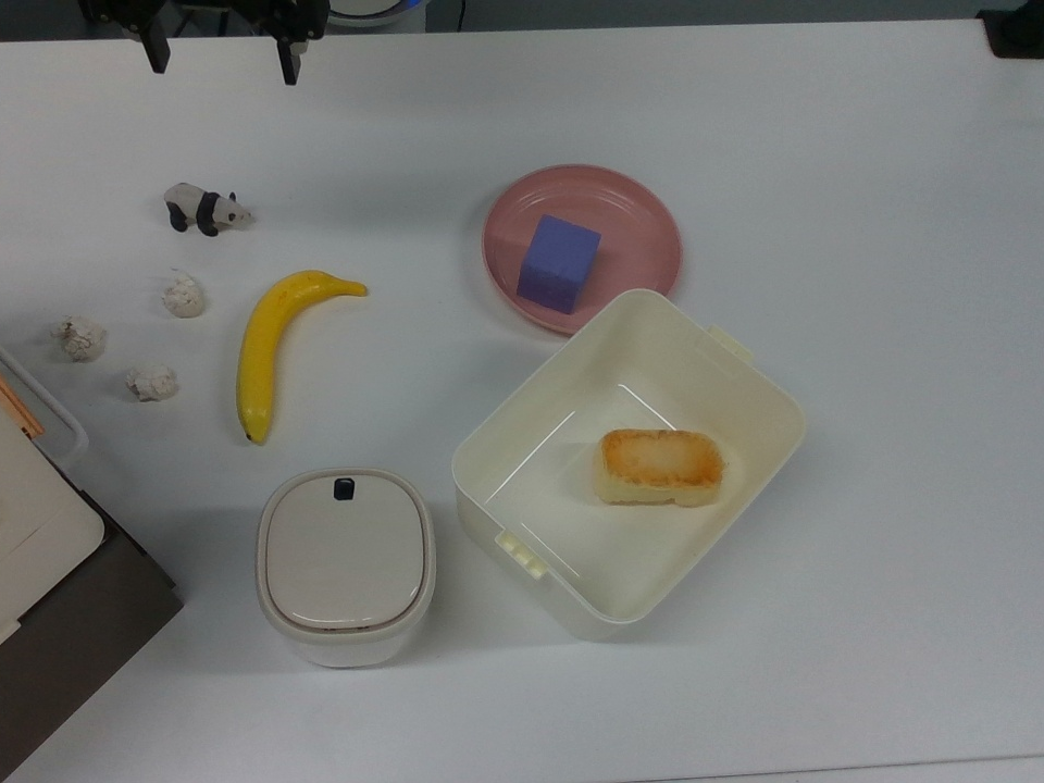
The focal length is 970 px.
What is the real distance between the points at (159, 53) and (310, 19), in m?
0.12
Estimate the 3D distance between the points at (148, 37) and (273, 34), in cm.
8.8
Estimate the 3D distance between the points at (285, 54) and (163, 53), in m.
0.10
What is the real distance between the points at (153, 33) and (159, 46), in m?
0.01
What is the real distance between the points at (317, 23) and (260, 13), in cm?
3.5
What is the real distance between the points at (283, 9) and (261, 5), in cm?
2.2
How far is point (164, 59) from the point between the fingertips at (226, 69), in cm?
4.2
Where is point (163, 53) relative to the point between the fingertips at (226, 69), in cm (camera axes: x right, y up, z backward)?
-4.2, 0.9, 0.4
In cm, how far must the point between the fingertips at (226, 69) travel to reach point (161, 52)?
4.4
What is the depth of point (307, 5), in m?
0.59
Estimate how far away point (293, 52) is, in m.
0.64
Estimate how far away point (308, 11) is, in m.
0.59
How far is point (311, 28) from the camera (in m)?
0.61
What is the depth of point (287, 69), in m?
0.64
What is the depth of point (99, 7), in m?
0.62
